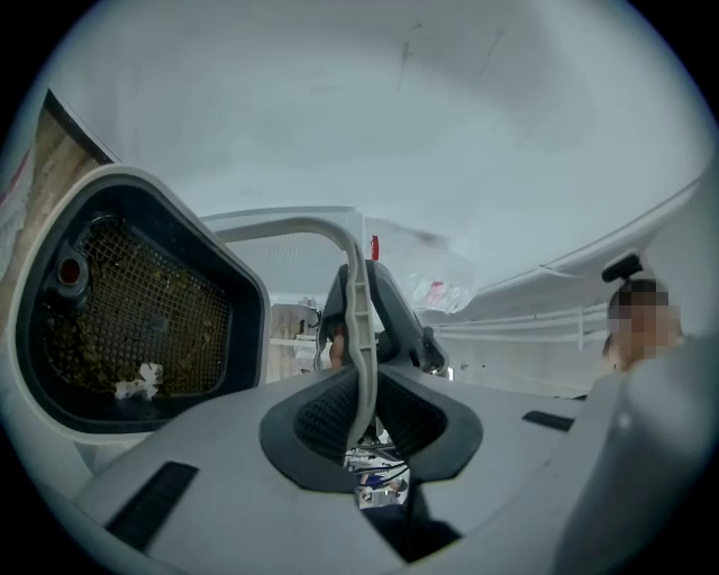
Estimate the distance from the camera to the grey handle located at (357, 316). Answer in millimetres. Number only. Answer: 110
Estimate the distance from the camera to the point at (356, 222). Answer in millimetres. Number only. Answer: 491
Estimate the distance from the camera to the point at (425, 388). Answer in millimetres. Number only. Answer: 74
